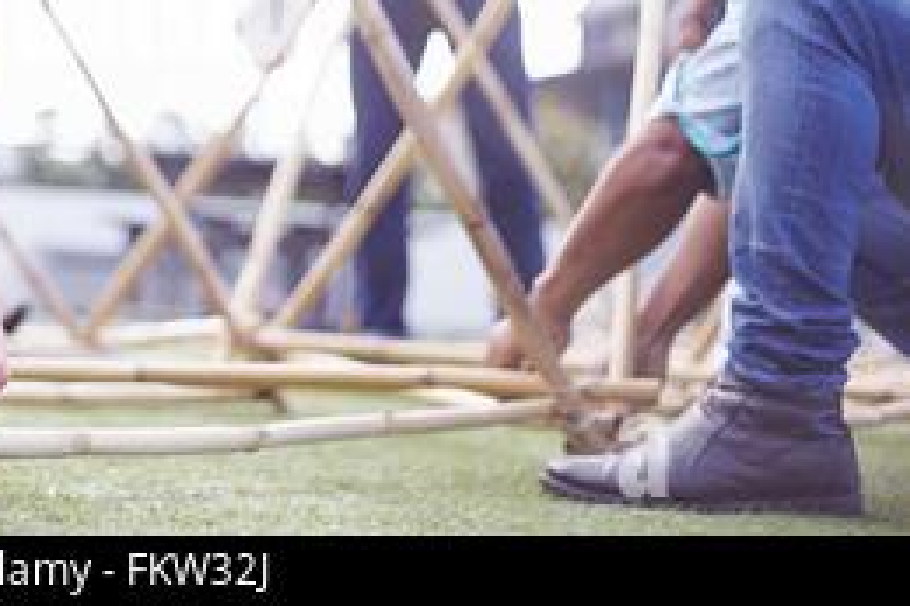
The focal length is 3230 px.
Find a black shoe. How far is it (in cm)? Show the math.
Location: (729, 460)
Endpoints: (544, 474), (852, 446)
Size in pixels = √((852 - 544)² + (474 - 446)²) = 309 px
True size ≈ 34.2 cm
Distance = focal length × true size / size in pixels = 3230 × 34.2 / 309 = 357.5 cm
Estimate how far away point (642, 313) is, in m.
4.468
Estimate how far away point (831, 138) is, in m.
3.550
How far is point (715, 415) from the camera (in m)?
3.587
